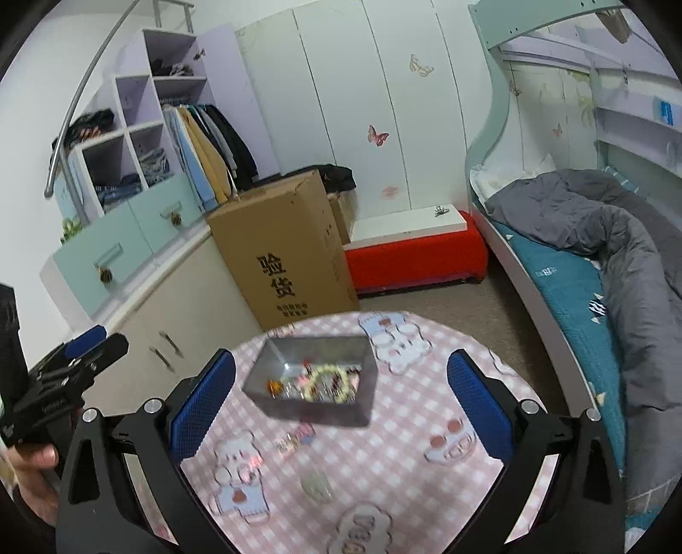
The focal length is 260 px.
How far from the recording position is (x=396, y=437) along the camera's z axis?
0.25 meters

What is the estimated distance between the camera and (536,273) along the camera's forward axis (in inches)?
29.61

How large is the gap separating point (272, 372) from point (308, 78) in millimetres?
1498

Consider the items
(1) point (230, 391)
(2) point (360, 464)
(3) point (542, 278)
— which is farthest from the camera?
(3) point (542, 278)

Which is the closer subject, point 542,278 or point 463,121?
point 542,278

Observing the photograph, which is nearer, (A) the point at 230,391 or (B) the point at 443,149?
(A) the point at 230,391

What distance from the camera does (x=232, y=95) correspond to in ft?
3.82

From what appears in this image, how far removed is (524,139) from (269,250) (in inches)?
62.24

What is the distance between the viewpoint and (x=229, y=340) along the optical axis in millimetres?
1053

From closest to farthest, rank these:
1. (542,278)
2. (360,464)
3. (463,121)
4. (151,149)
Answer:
(360,464), (542,278), (151,149), (463,121)

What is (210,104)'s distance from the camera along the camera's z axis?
42.79 inches

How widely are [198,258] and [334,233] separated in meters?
0.61

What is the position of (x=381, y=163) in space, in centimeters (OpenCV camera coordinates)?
(23.8, -66.5, 141.9)

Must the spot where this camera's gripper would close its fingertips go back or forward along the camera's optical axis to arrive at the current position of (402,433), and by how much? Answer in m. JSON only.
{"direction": "forward", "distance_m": 0.120}

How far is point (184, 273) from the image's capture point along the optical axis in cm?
86.0

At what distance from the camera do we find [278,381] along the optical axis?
1.143 feet

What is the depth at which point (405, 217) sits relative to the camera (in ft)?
4.86

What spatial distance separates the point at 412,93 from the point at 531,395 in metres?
1.48

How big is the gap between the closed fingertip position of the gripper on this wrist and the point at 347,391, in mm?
209

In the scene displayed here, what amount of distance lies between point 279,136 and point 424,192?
93.5 centimetres

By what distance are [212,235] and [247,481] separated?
1.01 m

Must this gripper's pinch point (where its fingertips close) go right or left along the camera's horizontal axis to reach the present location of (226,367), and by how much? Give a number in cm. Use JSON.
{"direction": "left", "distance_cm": 4.8}

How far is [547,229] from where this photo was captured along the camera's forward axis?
0.82 m

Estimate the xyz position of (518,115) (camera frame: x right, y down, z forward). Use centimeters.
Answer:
(105.2, -96.0, 106.7)

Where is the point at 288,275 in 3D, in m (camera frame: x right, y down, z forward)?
(-0.213, -0.008, 1.076)

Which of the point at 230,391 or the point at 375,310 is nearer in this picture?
the point at 230,391

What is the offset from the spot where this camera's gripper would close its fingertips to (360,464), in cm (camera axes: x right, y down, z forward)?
(2.0, 16.3, 10.0)
